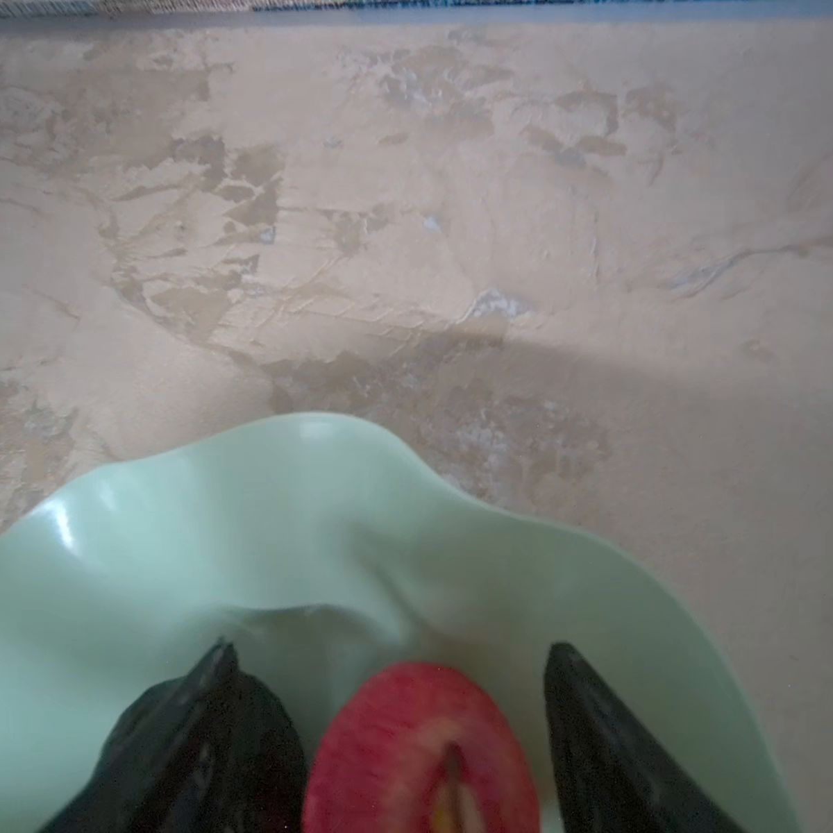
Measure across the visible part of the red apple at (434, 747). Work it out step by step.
Real size ≈ 4.4 cm
Edges: (319, 747), (519, 747)
Apparent size = 519 − 319 = 200 px
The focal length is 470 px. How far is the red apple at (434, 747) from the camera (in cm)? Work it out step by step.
Depth = focal length × real size / apparent size = 470 × 4.4 / 200 = 10.3 cm
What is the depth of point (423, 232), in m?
0.200
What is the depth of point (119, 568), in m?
0.130
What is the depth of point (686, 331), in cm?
16.4
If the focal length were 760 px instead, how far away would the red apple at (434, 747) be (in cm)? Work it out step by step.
Depth = focal length × real size / apparent size = 760 × 4.4 / 200 = 16.7 cm
